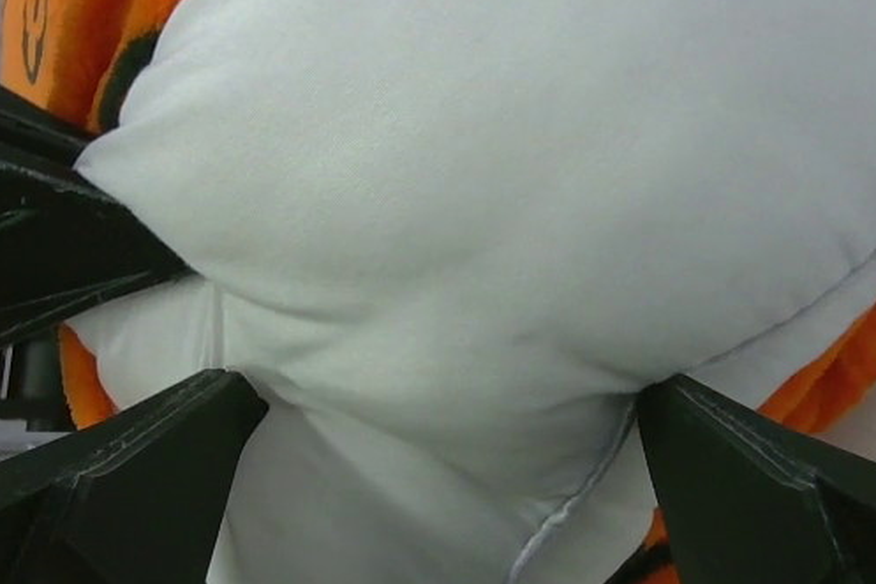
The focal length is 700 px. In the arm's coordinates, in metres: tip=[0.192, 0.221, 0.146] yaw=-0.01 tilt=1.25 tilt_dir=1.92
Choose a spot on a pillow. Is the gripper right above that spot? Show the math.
Pillow: at (550, 133)
Where the gripper would land: (426, 376)
Error right in the image ≈ 0.043 m
Error up in the image ≈ 0.038 m
Image right, in the arm's axes = (cos(yaw), sin(yaw)) = (cos(-0.01), sin(-0.01)) = (1.000, -0.010)
Image up, in the arm's axes = (-sin(yaw), cos(yaw)) = (0.010, 1.000)
Move = error right × image right + error up × image up = 0.043 × (1.000, -0.010) + 0.038 × (0.010, 1.000) = (0.043, 0.038) m
Target = tip + move = (0.192, 0.221) + (0.043, 0.038) = (0.235, 0.259) m
Distance to move = √(0.043² + 0.038²) = 0.057 m
Lined up (within 0.02 m)? 0.057 ≥ 0.02, so no
